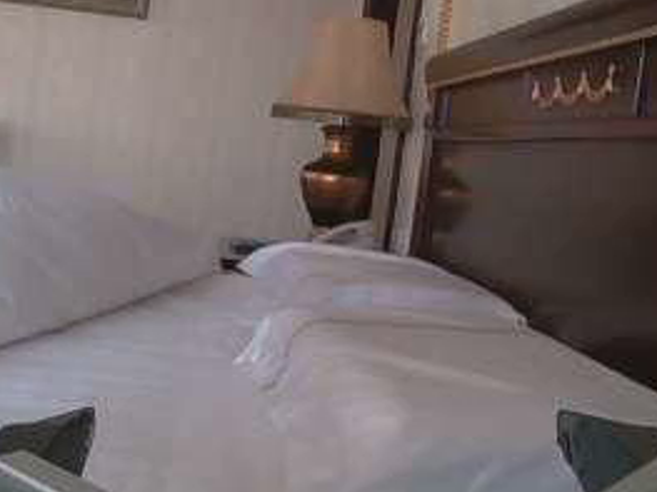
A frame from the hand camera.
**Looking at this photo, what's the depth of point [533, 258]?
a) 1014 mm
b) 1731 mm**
b) 1731 mm

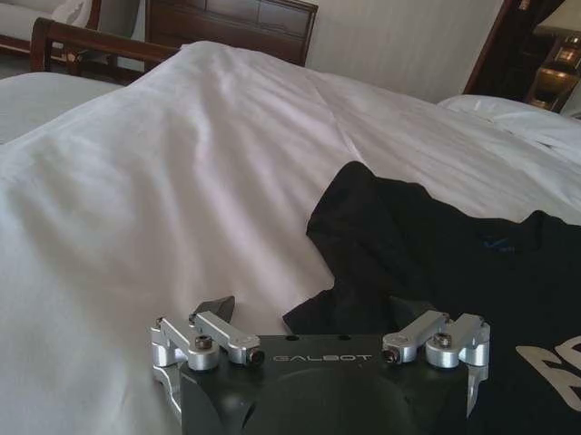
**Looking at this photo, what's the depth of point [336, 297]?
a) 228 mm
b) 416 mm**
a) 228 mm

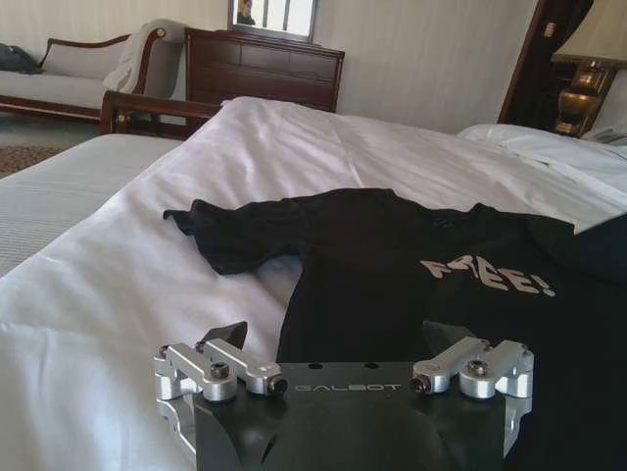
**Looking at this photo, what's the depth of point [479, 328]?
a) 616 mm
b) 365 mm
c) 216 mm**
b) 365 mm

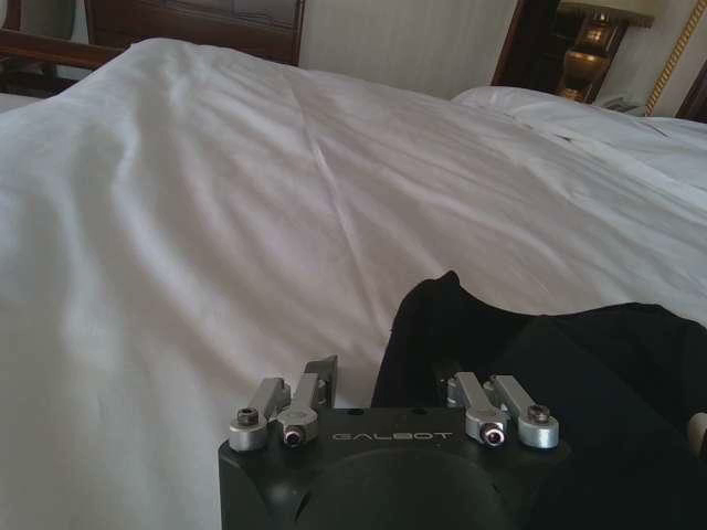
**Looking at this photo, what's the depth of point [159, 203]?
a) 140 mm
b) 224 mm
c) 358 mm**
c) 358 mm

